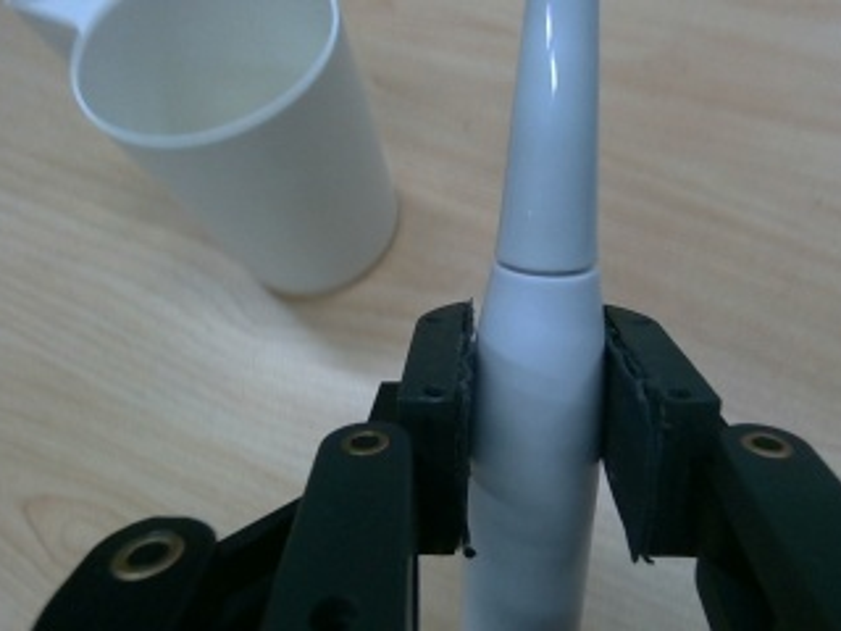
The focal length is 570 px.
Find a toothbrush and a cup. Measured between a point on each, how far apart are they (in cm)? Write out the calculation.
Toothbrush: at (537, 395), depth: about 8.7 cm
Cup: at (216, 85), depth: about 20.0 cm
Offset in the image plane: about 13.9 cm
Depth offset = 20.0 - 8.7 = 11.3 cm
Distance = sqrt(offset in the image plane^2 + depth offset^2) = sqrt(13.9^2 + 11.3^2) = 17.9 cm
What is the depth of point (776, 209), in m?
0.230
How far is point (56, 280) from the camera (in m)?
0.248
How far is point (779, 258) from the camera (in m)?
0.221
